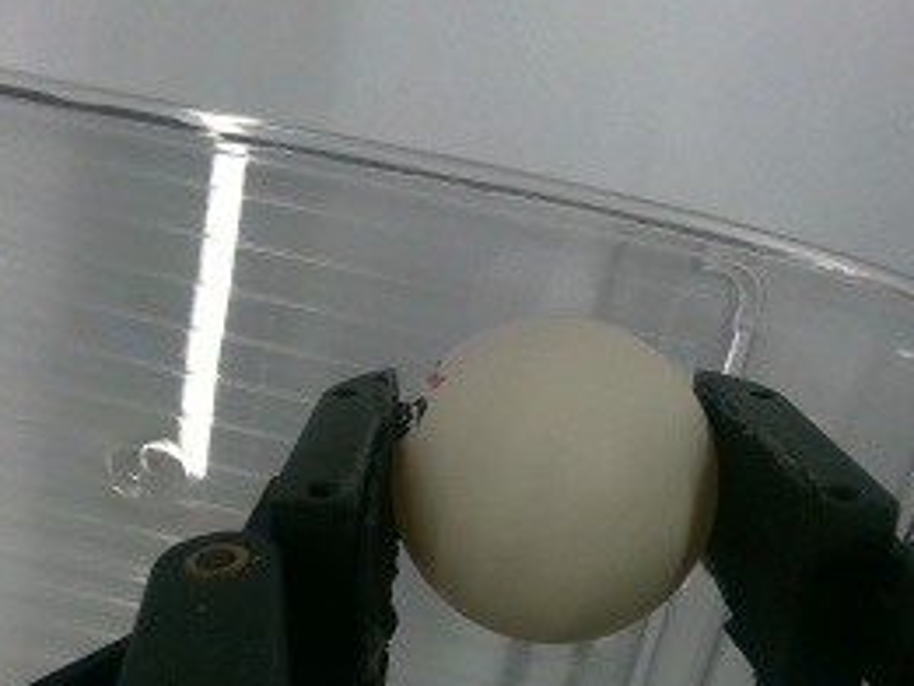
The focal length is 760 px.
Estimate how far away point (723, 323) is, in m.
0.168
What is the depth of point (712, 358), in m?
0.169
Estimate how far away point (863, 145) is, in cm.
15.7
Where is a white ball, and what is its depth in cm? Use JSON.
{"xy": [555, 481], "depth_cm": 7.4}
